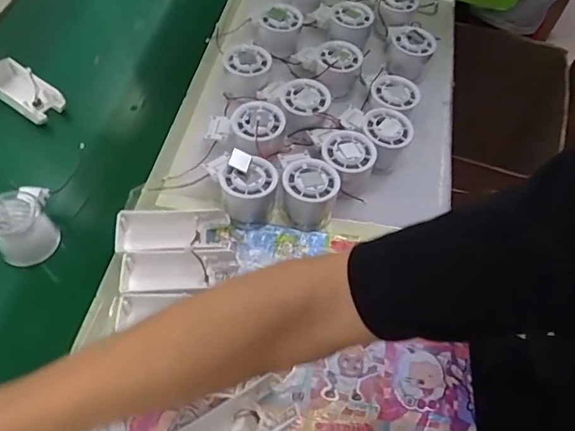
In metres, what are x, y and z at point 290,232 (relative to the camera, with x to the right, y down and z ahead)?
(0.003, 0.019, 0.521)

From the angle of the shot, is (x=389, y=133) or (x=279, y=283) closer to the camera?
(x=279, y=283)

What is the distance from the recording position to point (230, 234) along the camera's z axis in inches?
20.33

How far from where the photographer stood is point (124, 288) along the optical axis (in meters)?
0.46

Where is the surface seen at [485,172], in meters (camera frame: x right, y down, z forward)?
(0.349, -0.077, 0.864)

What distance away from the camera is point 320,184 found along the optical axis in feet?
1.62

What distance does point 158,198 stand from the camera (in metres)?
0.53

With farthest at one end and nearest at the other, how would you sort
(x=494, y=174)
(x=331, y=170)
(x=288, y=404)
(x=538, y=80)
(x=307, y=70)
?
(x=538, y=80) → (x=494, y=174) → (x=307, y=70) → (x=331, y=170) → (x=288, y=404)

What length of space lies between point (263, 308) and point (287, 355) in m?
0.04

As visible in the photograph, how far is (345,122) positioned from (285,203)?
0.12 metres

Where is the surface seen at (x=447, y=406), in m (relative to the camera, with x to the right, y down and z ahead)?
(0.144, 0.173, 0.442)

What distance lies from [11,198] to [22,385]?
0.798 feet

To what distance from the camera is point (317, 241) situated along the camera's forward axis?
519mm

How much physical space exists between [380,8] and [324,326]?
514 millimetres

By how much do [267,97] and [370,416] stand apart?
36.7 cm

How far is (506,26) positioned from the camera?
3.468 ft

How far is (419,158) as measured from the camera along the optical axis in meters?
0.59

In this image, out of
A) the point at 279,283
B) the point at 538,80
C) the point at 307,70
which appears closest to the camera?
the point at 279,283

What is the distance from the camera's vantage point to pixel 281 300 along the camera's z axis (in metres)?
0.30

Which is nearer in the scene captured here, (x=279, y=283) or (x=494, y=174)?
(x=279, y=283)

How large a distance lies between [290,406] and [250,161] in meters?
0.24

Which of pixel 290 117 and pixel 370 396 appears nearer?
pixel 370 396

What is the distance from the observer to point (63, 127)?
2.027 feet
